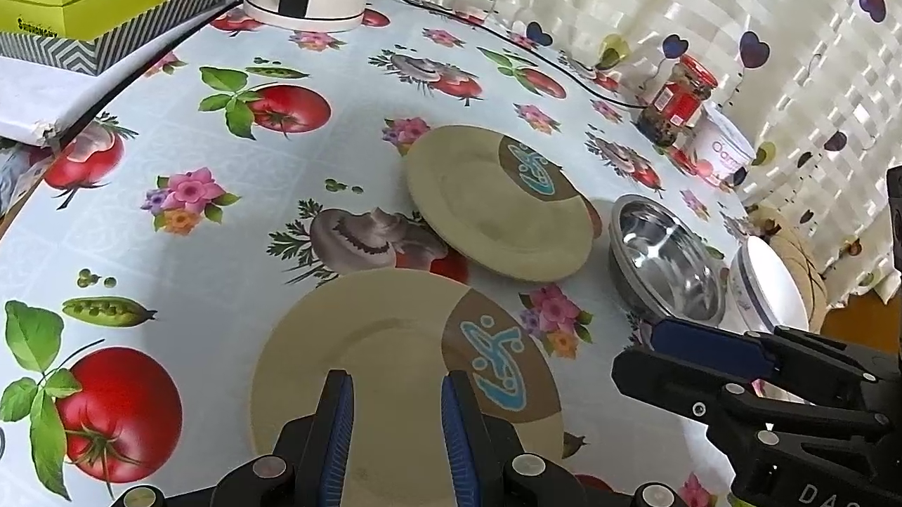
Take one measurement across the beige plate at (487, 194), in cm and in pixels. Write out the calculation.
Real span ≈ 14.6 cm
Edges: (409, 149), (588, 255)
Apparent span = sqrt((588 - 409)^2 + (255 - 149)^2) = 208 px
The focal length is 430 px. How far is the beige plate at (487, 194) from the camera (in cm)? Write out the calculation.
Distance = focal length * real span / apparent span = 430 * 14.6 / 208 = 30.2 cm
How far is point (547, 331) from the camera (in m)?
0.257
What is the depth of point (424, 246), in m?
0.269
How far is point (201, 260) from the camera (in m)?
0.220
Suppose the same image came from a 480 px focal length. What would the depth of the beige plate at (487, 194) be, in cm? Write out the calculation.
Distance = focal length * real span / apparent span = 480 * 14.6 / 208 = 33.7 cm
